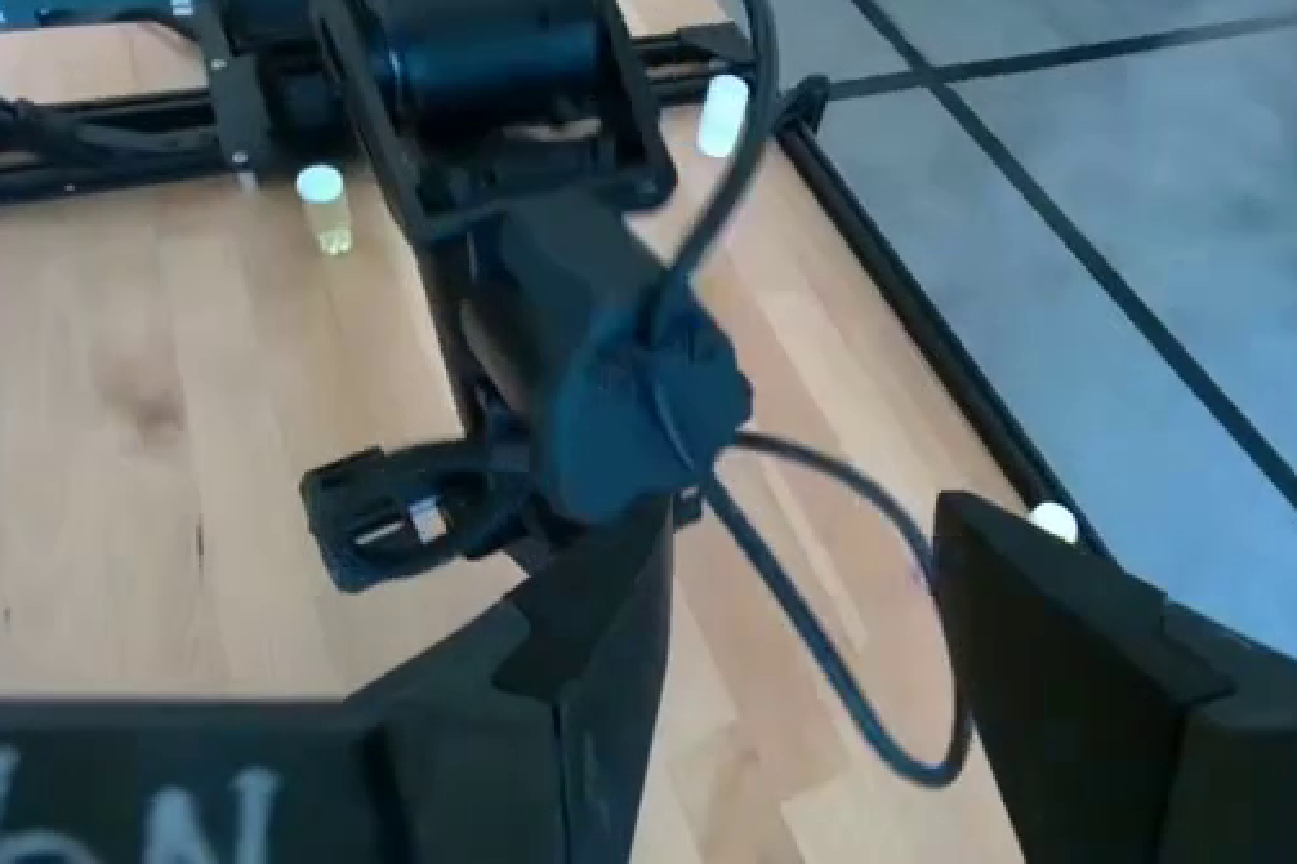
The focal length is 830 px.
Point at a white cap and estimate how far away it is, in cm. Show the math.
Location: (728, 91)
Edges: (715, 154), (730, 76)
Size in the image = √((730 − 715)² + (154 − 76)²) = 79 px
True size ≈ 6.5 cm
Distance from the camera = focal length × true size / size in the image = 830 × 6.5 / 79 = 68.3 cm
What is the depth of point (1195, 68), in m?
2.689
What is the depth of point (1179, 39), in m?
2.795
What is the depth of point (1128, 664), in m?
0.063
